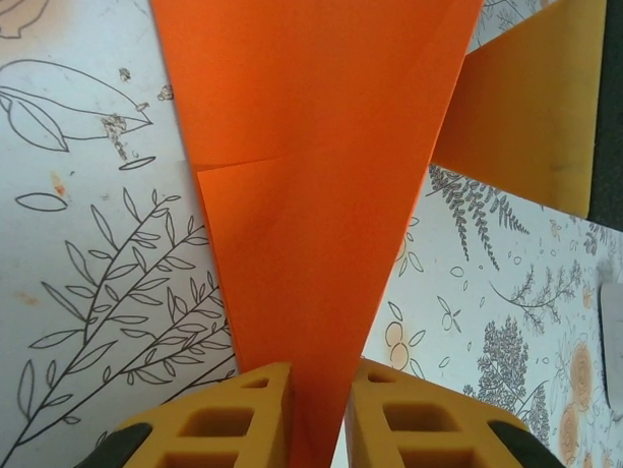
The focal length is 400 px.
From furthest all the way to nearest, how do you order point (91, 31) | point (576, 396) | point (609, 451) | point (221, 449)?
point (609, 451), point (576, 396), point (91, 31), point (221, 449)

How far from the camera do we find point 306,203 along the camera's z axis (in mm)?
91

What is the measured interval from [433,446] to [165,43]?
0.305ft

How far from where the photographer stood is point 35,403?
6.8 centimetres

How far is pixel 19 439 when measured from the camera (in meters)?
0.066

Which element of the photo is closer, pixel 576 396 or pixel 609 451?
pixel 576 396

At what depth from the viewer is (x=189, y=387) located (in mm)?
85

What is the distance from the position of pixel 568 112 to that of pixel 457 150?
2.1cm

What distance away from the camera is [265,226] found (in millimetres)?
93

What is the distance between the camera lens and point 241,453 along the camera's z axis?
57 mm

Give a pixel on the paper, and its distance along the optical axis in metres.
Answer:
(314, 138), 0.090 metres

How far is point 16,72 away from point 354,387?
84 mm

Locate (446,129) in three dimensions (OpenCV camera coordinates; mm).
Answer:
(27, -21, 81)

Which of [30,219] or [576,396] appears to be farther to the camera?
[576,396]

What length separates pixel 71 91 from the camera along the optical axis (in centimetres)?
7.5

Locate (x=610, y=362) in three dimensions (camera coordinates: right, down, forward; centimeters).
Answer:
(20.4, 8.8, 27.3)

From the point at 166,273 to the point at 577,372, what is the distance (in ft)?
0.856

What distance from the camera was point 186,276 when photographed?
3.44 inches
